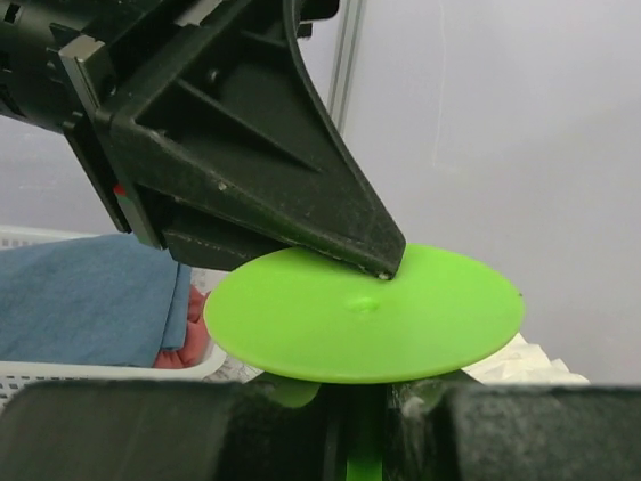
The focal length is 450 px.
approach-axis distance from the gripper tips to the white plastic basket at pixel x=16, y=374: 2.2 in
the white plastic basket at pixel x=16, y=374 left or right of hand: left
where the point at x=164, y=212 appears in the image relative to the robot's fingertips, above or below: above
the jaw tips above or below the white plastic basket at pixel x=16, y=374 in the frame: above
